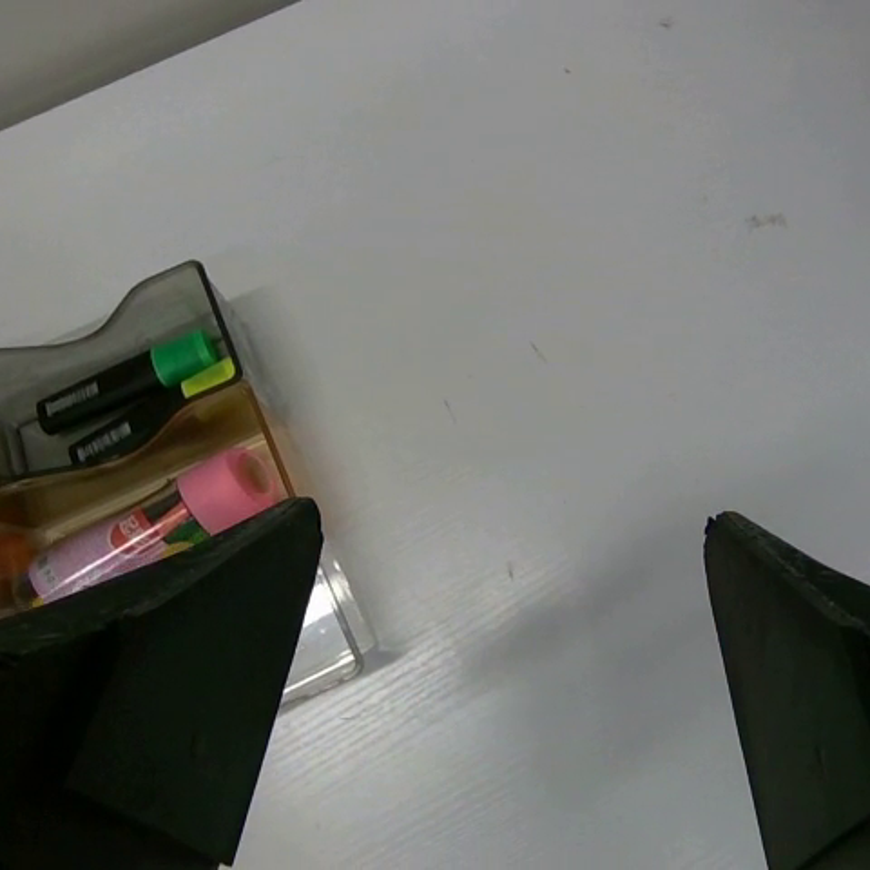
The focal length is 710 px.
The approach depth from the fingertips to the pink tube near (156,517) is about 11.8 centimetres.
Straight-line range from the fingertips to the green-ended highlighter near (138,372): 35.2 centimetres.
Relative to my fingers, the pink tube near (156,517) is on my left.
